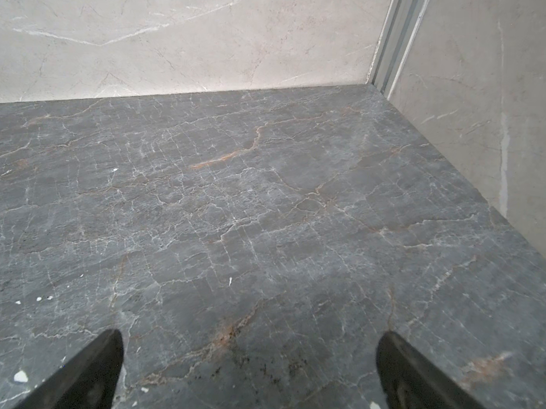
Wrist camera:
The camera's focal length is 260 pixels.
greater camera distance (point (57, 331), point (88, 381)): point (57, 331)
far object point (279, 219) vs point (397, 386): point (279, 219)
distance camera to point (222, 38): 38 cm
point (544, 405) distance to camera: 17 cm
